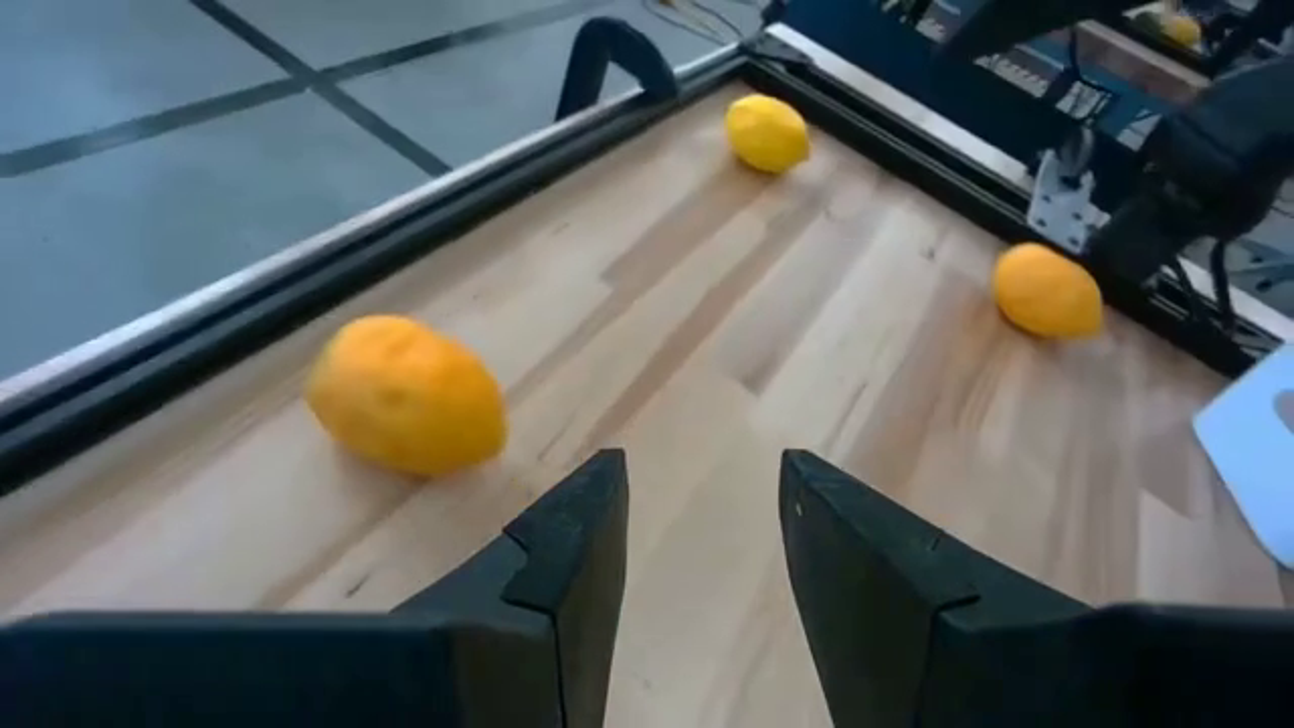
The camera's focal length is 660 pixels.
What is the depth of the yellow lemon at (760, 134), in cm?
49.3
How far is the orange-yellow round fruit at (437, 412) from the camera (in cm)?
24.5
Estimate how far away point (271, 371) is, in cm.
27.6
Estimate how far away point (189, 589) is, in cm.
21.7
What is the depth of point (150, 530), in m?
0.22
